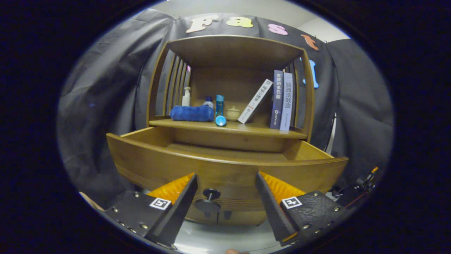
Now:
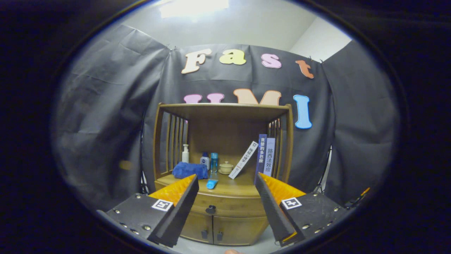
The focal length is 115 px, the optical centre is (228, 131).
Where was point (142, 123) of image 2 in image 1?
[139, 76]
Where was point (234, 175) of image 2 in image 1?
[245, 117]
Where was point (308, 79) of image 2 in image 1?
[313, 50]
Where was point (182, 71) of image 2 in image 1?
[187, 31]
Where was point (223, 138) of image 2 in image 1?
[230, 85]
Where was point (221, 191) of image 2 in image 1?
[233, 127]
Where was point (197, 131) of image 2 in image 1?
[200, 77]
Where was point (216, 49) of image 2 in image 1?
[223, 16]
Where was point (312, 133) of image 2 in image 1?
[320, 93]
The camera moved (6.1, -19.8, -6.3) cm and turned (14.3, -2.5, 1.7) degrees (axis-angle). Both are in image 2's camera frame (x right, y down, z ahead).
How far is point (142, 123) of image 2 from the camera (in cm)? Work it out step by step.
Match in image 1: (139, 76)
Lens distortion: too large to triangulate
Depth: about 70.6 cm
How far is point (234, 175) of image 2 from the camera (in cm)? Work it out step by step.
Match in image 1: (245, 117)
Lens distortion: too large to triangulate
Depth: about 54.4 cm
